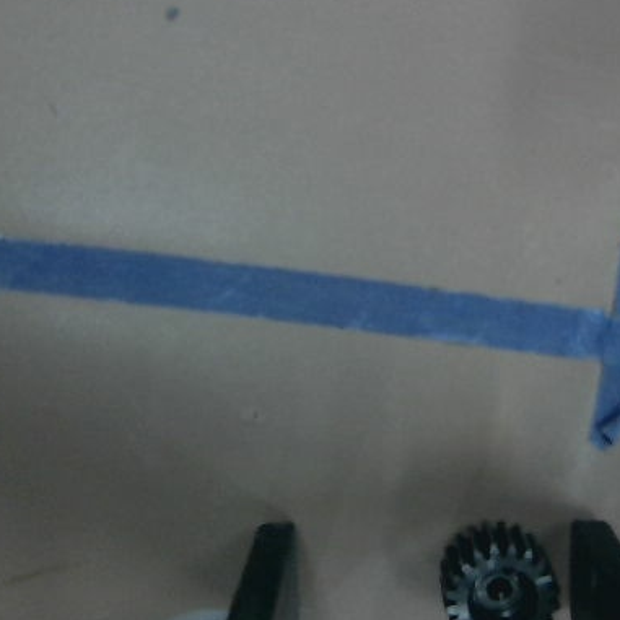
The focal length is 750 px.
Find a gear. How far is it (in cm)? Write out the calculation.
Position in the image: (497, 576)
Edge pixels: (444, 604), (550, 568)
Apparent span = √((550 - 444)² + (604 - 568)²) = 112 px
Actual span ≈ 2.2 cm
Depth = focal length × actual span / apparent span = 750 × 2.2 / 112 = 14.7 cm
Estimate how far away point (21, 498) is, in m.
0.150
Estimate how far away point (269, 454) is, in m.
0.149
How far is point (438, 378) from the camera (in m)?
0.147
